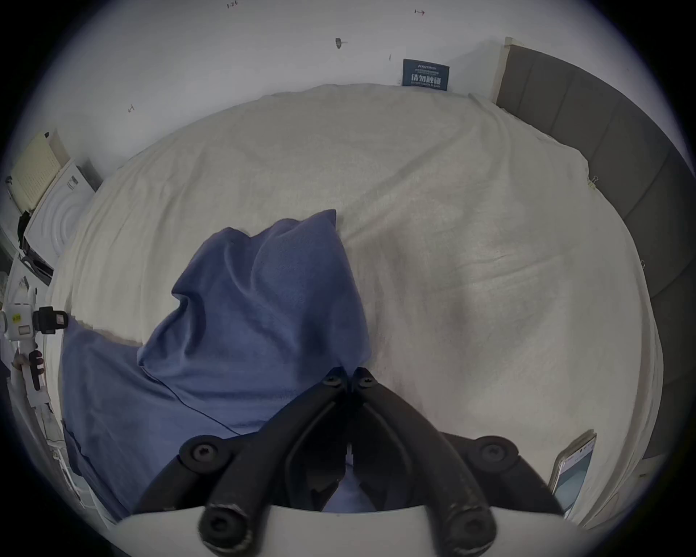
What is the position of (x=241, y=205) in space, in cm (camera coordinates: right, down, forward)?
(-11.3, -7.8, 19.3)

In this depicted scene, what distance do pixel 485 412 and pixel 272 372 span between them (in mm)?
147

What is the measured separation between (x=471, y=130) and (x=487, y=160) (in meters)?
0.118

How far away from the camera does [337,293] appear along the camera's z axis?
0.444ft

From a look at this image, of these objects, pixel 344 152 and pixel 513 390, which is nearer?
pixel 513 390

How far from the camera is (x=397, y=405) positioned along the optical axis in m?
0.069

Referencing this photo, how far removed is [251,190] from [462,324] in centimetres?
24.1

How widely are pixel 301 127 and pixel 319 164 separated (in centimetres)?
14.1

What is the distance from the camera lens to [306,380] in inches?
4.59

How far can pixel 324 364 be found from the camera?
121 millimetres

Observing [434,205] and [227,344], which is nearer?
[227,344]

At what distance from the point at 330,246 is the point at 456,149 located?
0.779 ft

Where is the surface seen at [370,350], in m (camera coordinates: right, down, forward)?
(0.014, 0.045, 0.122)

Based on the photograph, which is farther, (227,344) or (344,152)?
(344,152)

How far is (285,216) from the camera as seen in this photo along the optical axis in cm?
18.0

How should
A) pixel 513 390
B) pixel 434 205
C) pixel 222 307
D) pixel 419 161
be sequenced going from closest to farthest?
pixel 513 390 < pixel 222 307 < pixel 434 205 < pixel 419 161

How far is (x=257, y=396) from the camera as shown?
0.116 meters

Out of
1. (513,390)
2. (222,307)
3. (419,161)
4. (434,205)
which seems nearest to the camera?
(513,390)

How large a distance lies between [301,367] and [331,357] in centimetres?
2.0

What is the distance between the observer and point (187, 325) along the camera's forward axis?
0.134 meters

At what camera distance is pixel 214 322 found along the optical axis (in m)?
0.139

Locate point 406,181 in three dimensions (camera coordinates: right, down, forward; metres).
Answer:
(0.060, -0.100, 0.190)

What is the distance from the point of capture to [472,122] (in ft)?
0.924
